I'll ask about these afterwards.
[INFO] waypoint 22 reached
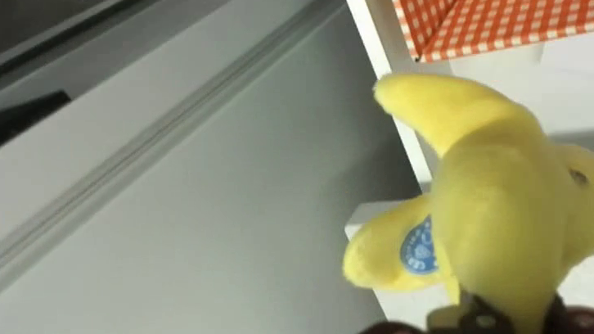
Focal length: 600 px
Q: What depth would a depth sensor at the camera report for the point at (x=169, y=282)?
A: approximately 16.5 in
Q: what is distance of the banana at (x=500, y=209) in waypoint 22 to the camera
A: approximately 5.6 in
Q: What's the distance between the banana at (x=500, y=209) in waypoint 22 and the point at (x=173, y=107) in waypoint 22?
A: approximately 12.8 in
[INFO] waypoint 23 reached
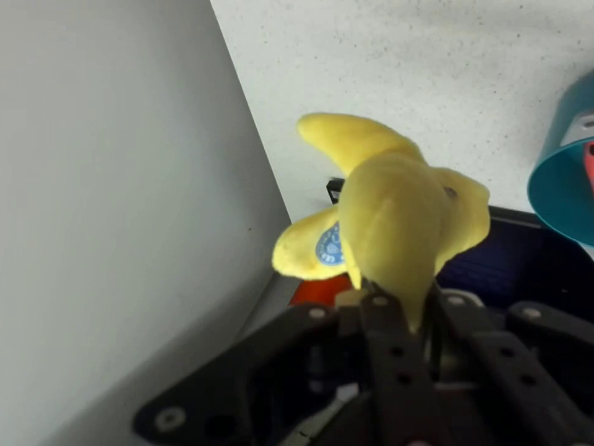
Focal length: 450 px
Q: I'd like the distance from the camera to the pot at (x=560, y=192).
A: approximately 13.1 in
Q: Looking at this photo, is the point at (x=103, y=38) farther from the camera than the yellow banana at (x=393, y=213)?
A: yep
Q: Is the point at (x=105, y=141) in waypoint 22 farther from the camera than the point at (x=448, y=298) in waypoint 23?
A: yep
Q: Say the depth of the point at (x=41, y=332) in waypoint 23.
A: approximately 18.5 in
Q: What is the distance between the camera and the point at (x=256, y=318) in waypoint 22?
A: approximately 18.6 in
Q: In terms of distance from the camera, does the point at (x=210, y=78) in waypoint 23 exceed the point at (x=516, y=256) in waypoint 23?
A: yep
